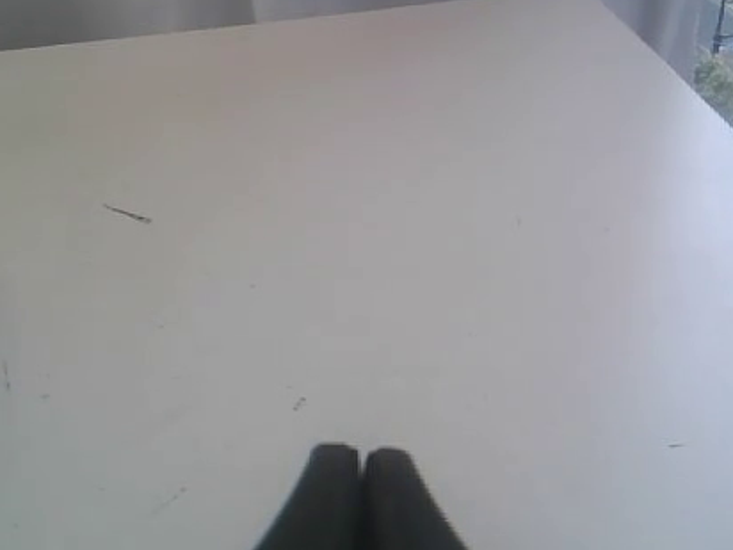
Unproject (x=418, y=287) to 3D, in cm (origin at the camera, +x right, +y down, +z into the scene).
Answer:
(2.6, 0.6, 43.5)

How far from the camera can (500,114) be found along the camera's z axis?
0.578m

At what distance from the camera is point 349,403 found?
14.71 inches

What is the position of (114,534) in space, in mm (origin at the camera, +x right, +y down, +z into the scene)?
(-93, 96, 327)

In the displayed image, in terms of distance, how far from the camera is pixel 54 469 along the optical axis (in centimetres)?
35.6

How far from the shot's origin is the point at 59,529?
331 mm

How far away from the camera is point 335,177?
52.9 cm

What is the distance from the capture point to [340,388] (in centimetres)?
38.1

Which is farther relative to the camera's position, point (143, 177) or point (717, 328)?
point (143, 177)

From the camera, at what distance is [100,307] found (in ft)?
1.443

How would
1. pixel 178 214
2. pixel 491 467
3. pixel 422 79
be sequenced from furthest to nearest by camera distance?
pixel 422 79 > pixel 178 214 > pixel 491 467

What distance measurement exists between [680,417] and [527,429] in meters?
0.061

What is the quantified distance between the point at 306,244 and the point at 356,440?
0.479 feet

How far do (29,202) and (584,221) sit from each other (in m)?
0.325

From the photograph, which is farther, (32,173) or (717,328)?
(32,173)

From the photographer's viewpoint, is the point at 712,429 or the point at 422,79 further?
the point at 422,79

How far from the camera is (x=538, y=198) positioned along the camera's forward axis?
0.493 m

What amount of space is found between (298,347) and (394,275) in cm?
6.9

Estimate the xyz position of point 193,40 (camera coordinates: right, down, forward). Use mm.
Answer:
(-143, -193, 722)

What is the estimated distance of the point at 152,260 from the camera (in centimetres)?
47.0

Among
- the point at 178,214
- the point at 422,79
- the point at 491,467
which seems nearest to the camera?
the point at 491,467

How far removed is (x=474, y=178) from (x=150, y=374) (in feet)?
0.736

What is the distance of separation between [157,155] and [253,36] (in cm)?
20.0
